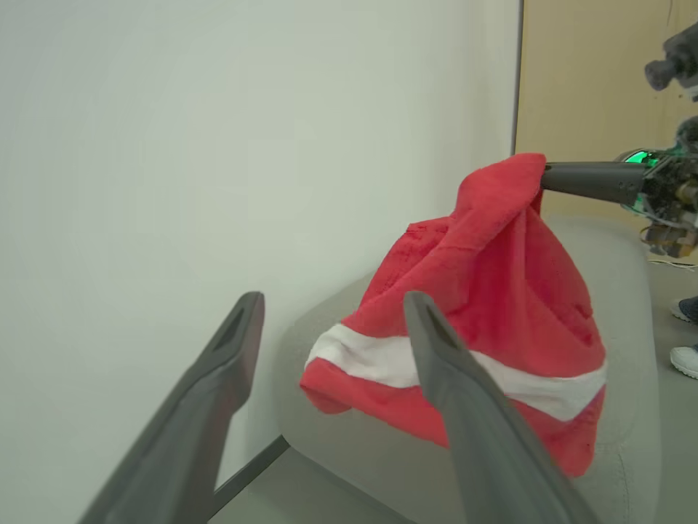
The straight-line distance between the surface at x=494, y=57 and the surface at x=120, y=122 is 1400mm.
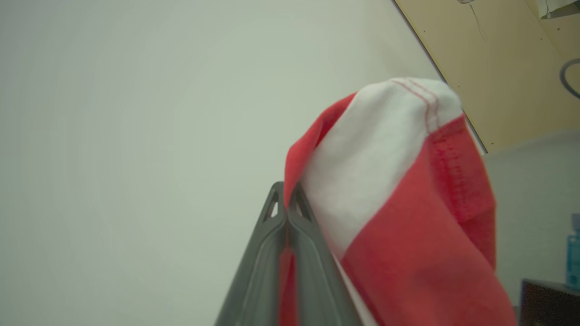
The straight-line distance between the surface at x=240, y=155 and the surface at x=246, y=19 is 415mm.
